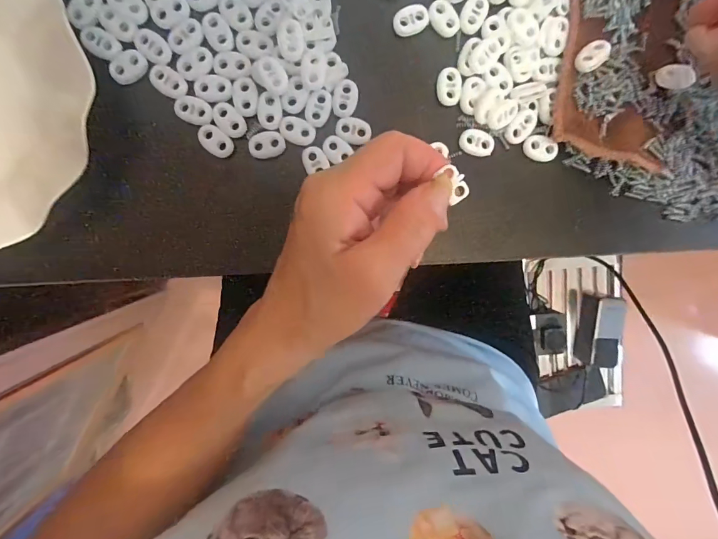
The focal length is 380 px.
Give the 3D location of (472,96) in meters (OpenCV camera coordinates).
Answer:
(0.072, -0.110, 0.241)

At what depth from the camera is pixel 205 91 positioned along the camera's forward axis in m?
0.23

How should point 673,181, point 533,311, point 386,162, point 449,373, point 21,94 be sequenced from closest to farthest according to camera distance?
point 386,162, point 21,94, point 673,181, point 449,373, point 533,311

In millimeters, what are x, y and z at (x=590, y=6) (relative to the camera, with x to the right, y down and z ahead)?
(144, -164, 235)

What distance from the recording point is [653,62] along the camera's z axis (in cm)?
24.5

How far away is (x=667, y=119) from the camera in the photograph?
0.819 ft

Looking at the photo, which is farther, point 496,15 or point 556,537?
point 496,15

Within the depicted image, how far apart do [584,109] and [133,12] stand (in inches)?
11.25

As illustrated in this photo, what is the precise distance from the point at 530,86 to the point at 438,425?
226 millimetres

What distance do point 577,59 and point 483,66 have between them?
0.06 m

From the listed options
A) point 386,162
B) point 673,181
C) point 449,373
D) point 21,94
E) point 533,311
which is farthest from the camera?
point 533,311

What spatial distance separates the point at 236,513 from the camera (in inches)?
7.31

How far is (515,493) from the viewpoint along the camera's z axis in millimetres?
192

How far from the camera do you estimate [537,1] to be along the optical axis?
229mm

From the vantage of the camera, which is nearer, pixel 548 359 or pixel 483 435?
pixel 483 435

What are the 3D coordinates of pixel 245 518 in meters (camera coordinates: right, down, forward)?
(-0.055, 0.120, 0.182)

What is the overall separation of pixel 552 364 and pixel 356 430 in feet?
2.01

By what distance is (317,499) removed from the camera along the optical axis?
0.19 meters

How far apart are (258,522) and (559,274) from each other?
0.71m

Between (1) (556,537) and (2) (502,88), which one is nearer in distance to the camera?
(1) (556,537)

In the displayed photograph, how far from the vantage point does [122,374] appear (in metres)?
0.81

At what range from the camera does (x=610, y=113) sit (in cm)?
24.6

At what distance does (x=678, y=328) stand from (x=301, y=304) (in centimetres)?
158.4
